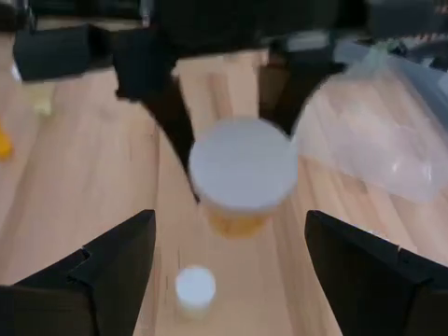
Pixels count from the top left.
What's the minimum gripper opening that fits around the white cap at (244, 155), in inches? Looks like 1.8 inches.
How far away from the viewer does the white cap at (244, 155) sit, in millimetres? Estimated at 133 millimetres.
